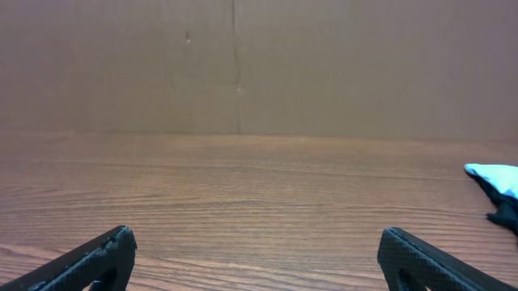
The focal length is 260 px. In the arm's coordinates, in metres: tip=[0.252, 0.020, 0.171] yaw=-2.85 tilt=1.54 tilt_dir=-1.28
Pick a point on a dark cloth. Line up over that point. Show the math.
Dark cloth: at (505, 212)
Where the gripper would land: below the image
Error right in the image ≈ 0.335 m
Error up in the image ≈ 0.211 m
Image right, in the arm's axes = (cos(yaw), sin(yaw)) = (cos(-2.85), sin(-2.85)) = (-0.958, -0.287)
Image up, in the arm's axes = (-sin(yaw), cos(yaw)) = (0.287, -0.958)
Move = error right × image right + error up × image up = 0.335 × (-0.958, -0.287) + 0.211 × (0.287, -0.958) = (-0.260, -0.298) m
Goal = tip + move = (0.252, 0.020) + (-0.260, -0.298) = (-0.008, -0.278) m
Length of the move = √((-0.260)² + (-0.298)²) = 0.395 m
Lined up before moving (within 0.02 m)? 0.395 ≥ 0.02, so no
